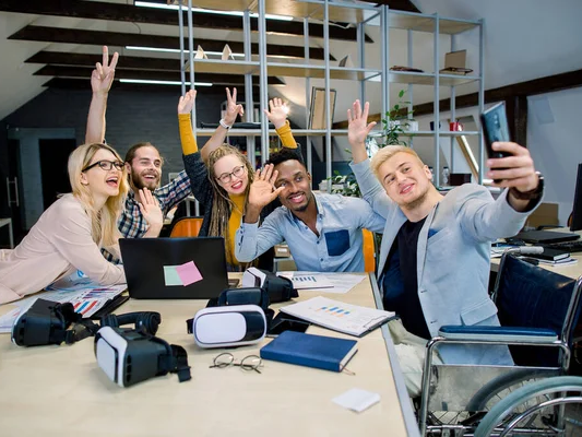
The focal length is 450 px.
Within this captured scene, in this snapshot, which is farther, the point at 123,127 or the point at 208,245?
the point at 123,127

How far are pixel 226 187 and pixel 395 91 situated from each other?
5.34m

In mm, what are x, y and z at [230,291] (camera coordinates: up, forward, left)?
(-230, 1423, 190)

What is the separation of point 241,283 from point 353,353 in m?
0.84

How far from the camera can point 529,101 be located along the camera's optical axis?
17.0 feet

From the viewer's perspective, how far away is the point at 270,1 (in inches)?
161

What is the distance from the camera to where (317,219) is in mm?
2228

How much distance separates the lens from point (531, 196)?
1.24 m

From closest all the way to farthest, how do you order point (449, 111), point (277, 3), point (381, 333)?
1. point (381, 333)
2. point (277, 3)
3. point (449, 111)

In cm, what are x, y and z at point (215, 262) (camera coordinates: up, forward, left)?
(-17, 170, 29)

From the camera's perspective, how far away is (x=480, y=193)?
1.69 m

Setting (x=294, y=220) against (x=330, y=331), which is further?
(x=294, y=220)

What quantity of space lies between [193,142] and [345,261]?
121 centimetres

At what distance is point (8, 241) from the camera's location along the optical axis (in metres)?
7.86

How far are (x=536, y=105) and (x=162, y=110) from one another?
7762 mm

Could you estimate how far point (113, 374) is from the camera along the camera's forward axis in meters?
1.04

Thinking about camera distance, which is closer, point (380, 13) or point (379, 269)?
point (379, 269)

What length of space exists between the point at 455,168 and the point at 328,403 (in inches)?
286

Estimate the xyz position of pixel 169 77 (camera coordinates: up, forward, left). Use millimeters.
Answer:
(2831, 8997, 2428)

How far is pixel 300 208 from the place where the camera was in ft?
7.24

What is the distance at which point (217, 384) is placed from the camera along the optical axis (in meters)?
1.06

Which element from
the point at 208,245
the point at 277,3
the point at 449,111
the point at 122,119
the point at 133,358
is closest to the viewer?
the point at 133,358

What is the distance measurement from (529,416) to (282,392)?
0.78 metres
